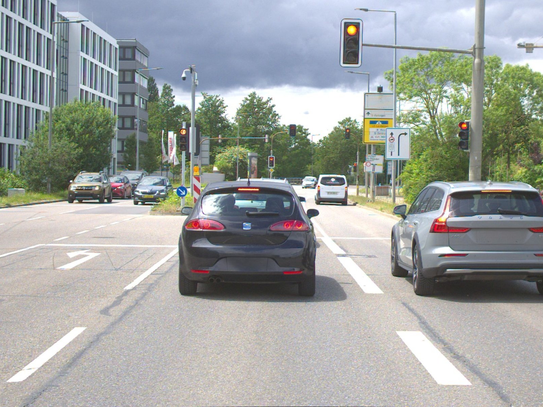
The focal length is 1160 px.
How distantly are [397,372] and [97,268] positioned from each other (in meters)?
10.3

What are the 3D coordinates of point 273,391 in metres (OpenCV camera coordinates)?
(0.02, 1.33, 8.28)

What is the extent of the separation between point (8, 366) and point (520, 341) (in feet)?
15.7

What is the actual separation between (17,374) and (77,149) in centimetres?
5860

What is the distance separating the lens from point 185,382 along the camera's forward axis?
872cm

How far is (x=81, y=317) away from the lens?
1252 centimetres

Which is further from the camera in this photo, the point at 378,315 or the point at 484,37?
the point at 484,37

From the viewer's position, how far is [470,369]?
31.0ft

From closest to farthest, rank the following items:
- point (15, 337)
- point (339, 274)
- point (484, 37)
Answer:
1. point (15, 337)
2. point (339, 274)
3. point (484, 37)

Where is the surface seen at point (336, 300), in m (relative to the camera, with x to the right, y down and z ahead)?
(0.81, 1.21, 14.51)

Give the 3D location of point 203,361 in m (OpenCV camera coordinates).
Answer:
(-0.57, 1.31, 9.67)

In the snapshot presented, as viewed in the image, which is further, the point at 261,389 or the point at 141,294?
the point at 141,294

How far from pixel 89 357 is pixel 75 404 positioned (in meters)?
2.10

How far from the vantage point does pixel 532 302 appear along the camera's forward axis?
47.2ft

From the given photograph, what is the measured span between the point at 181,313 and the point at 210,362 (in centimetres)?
343

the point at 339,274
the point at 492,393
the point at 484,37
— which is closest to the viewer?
the point at 492,393

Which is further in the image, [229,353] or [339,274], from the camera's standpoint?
[339,274]

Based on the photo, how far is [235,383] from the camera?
8827 millimetres

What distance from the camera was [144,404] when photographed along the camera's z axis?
7.91m

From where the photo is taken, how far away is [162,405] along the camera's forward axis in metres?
7.84

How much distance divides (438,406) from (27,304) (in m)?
6.96

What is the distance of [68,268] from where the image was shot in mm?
18458

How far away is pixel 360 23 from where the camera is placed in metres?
33.9
